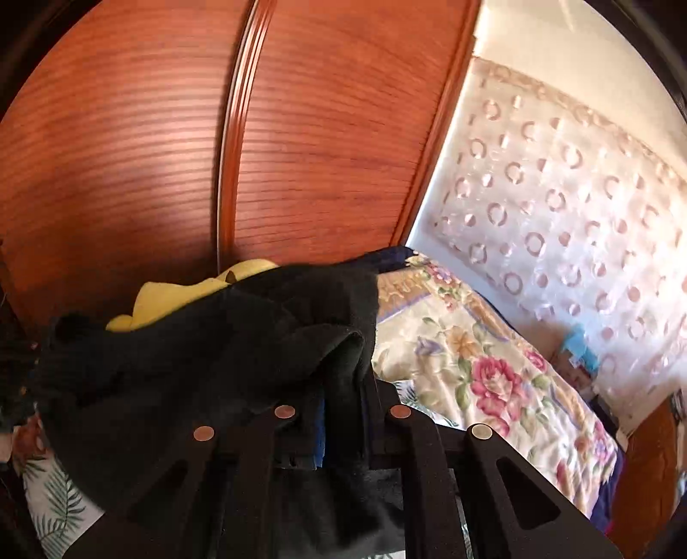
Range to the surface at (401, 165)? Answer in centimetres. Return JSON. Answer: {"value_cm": 87}
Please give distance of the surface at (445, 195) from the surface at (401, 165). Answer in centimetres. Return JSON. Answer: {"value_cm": 90}
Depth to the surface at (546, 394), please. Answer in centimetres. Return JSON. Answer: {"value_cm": 73}
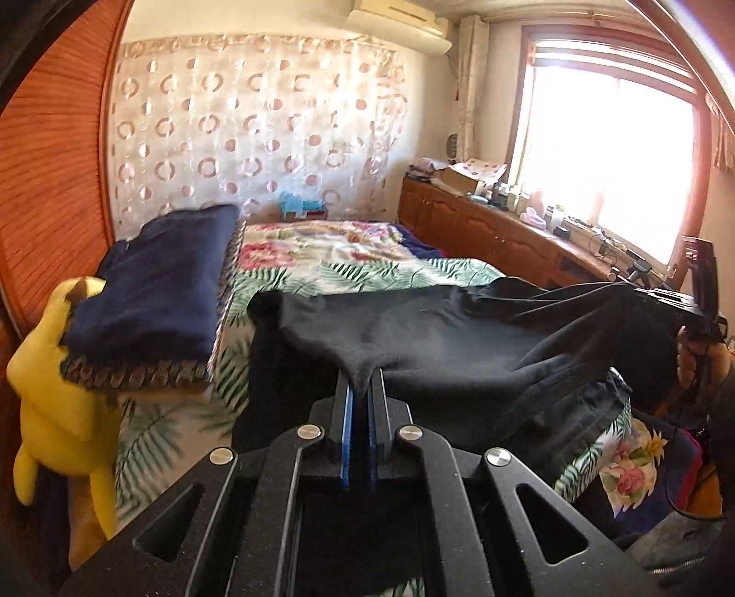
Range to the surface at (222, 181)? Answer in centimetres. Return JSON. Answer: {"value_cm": 162}
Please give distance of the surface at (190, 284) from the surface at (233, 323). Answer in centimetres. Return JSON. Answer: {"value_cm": 11}
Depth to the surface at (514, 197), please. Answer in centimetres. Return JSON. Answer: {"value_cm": 158}
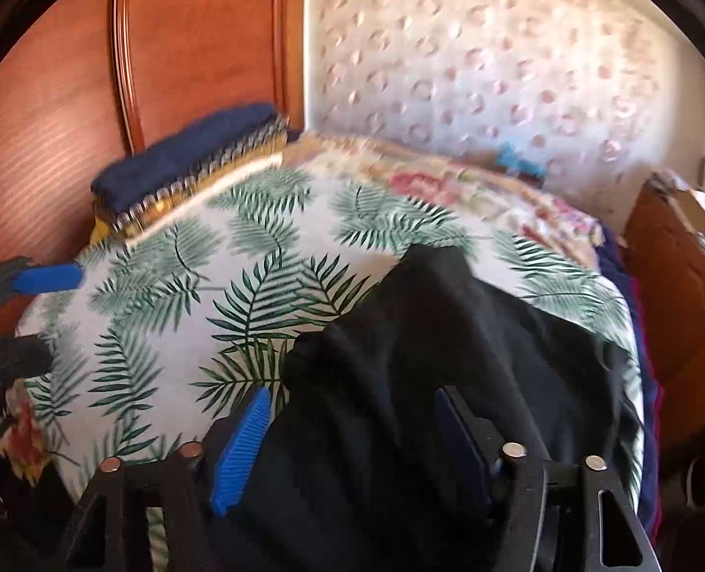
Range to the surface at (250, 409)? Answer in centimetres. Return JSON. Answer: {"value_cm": 10}
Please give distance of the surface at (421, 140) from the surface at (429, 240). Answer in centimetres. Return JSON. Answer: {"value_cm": 172}
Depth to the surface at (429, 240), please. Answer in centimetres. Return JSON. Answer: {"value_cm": 36}
